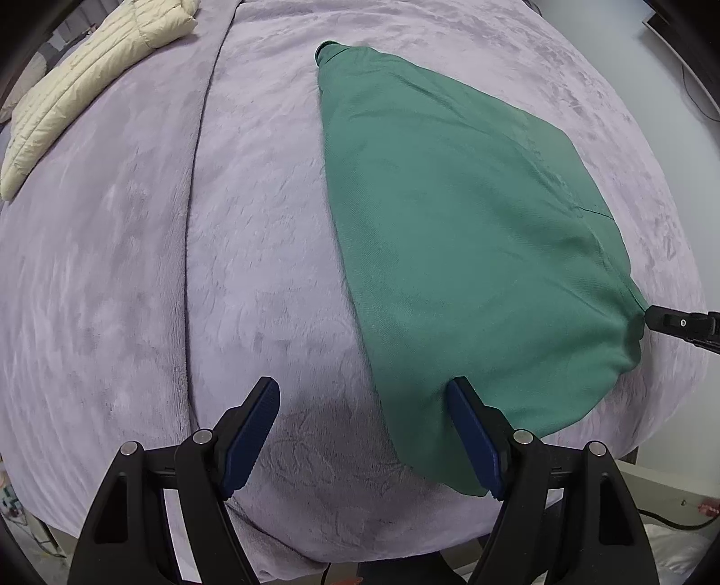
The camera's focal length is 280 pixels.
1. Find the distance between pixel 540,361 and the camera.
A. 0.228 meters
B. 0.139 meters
B
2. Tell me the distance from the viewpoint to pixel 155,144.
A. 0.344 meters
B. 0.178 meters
B
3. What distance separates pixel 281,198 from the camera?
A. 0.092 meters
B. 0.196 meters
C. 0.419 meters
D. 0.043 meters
B
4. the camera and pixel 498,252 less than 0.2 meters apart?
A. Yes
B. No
A
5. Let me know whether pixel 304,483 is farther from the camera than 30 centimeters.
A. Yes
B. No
B
